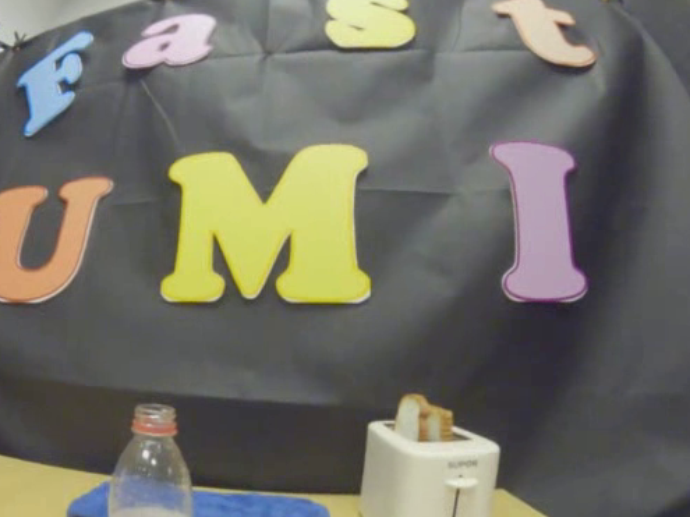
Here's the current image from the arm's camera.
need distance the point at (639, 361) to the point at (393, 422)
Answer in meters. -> 0.430 meters
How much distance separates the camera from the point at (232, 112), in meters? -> 0.839 meters
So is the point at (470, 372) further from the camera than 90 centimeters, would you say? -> Nope
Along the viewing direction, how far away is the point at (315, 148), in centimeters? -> 78.5 centimeters
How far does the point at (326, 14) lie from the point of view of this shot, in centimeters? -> 92.6 centimeters
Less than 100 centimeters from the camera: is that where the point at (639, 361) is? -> Yep
